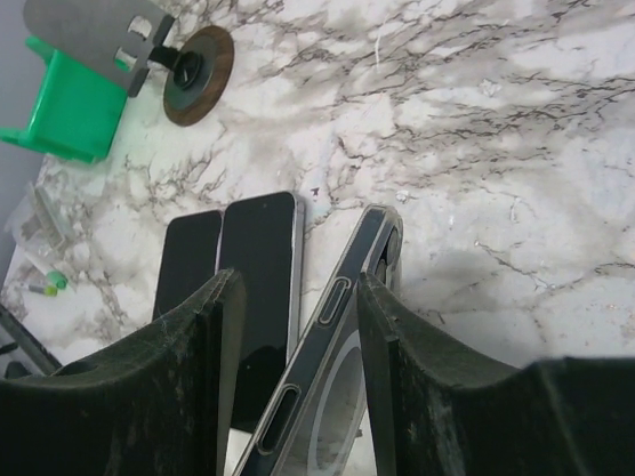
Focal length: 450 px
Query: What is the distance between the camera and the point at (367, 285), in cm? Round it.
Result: About 14 centimetres.
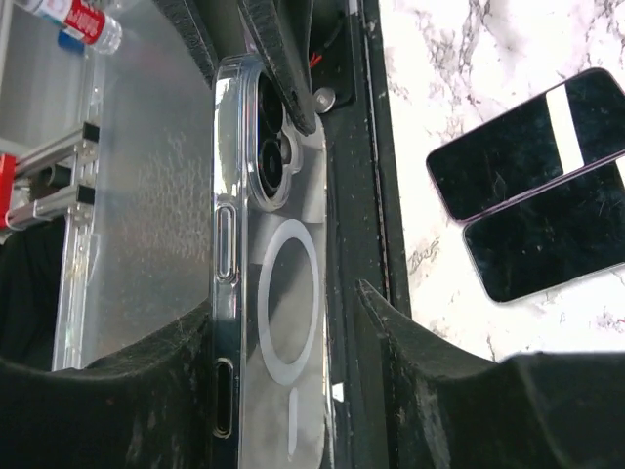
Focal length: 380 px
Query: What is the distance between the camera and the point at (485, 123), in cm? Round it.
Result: About 32 centimetres.
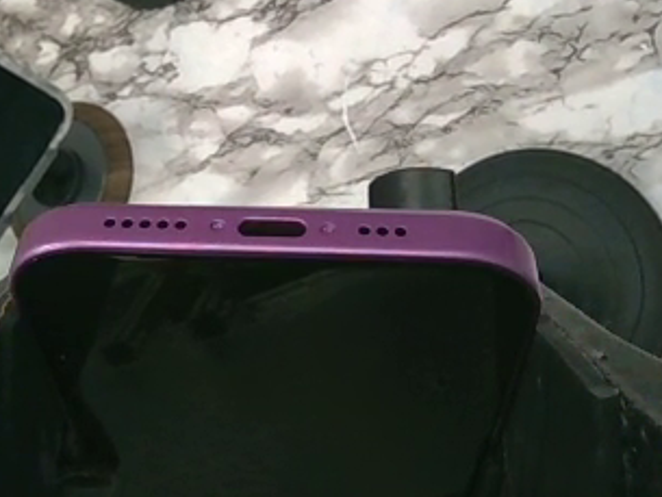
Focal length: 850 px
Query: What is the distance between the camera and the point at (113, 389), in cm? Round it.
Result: About 13 centimetres.
